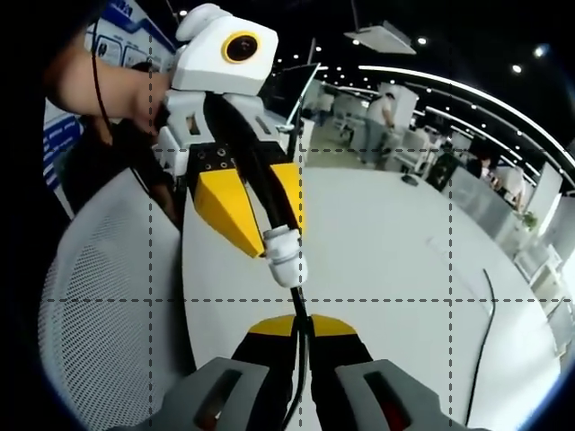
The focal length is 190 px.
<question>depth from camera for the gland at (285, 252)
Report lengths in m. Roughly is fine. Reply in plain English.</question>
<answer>About 0.09 m.</answer>
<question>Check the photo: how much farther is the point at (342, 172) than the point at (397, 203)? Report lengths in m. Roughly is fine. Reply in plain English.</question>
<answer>Around 0.12 m deeper.</answer>
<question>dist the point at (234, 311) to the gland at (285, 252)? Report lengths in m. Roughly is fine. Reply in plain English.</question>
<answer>Somewhere around 0.19 m.</answer>
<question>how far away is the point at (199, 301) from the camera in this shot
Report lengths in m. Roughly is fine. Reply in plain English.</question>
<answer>That's 0.23 m.</answer>
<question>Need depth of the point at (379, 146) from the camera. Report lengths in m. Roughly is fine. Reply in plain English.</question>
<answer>I'd estimate 3.26 m.</answer>
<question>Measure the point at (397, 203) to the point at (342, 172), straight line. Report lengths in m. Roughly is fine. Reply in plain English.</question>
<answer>That's roughly 0.24 m.</answer>
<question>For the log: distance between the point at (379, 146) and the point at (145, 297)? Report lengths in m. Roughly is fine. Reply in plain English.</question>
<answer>Looks like 3.92 m.</answer>
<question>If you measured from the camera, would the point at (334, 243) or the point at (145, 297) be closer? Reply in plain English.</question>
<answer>That's the point at (145, 297).</answer>
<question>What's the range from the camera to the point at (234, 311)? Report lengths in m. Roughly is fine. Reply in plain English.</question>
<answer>It's about 0.23 m away.</answer>
